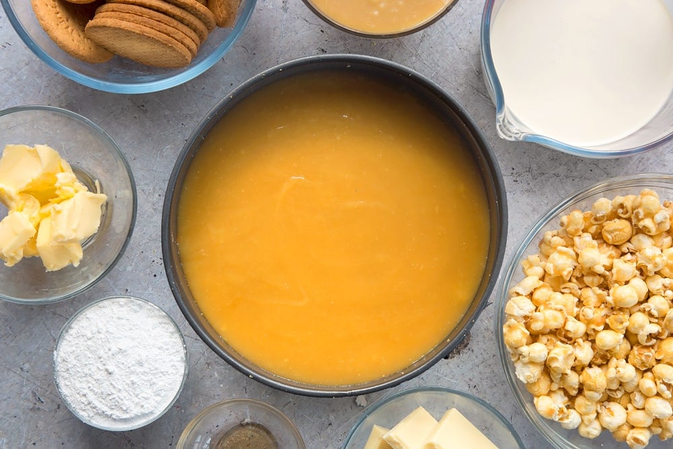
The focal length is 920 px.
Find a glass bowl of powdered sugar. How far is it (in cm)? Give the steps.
Position in the image: (120, 363)
Endpoints: (77, 416), (161, 311)
Span in the image = sqrt((161 - 77)**2 + (416 - 311)**2) = 134 px
True span ~ 8.9 cm
Distance from the camera = focal length * true span / span in the image = 920 * 8.9 / 134 = 61.1 cm
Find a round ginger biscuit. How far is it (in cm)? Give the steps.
Position in the image: (138, 42)
Endpoints: (87, 25), (190, 60)
Span in the image = sqrt((190 - 87)**2 + (60 - 25)**2) = 109 px
True span ~ 6.8 cm
Distance from the camera = focal length * true span / span in the image = 920 * 6.8 / 109 = 57.4 cm
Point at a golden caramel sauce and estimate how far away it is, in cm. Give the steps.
Position in the image: (332, 229)
Endpoints: (233, 108), (429, 348)
Span in the image = sqrt((429 - 233)**2 + (348 - 108)**2) = 310 px
True span ~ 20.3 cm
Distance from the camera = focal length * true span / span in the image = 920 * 20.3 / 310 = 60.2 cm
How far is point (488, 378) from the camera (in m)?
0.640
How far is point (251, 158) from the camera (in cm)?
60.2
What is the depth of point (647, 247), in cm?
59.0
